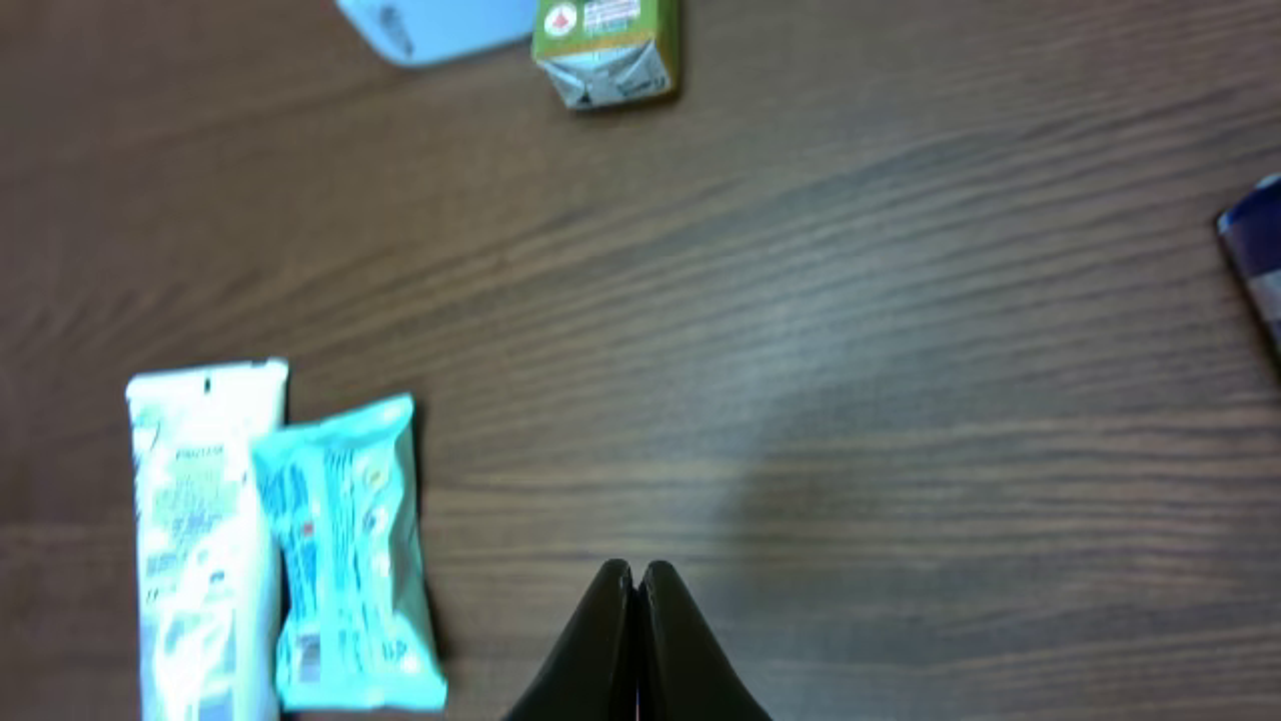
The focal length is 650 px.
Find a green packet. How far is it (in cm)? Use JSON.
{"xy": [357, 663], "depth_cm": 28.1}
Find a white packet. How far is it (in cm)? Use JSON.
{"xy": [203, 409], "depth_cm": 32.0}
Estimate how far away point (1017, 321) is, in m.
0.260
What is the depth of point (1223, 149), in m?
0.251
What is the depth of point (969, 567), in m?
0.254
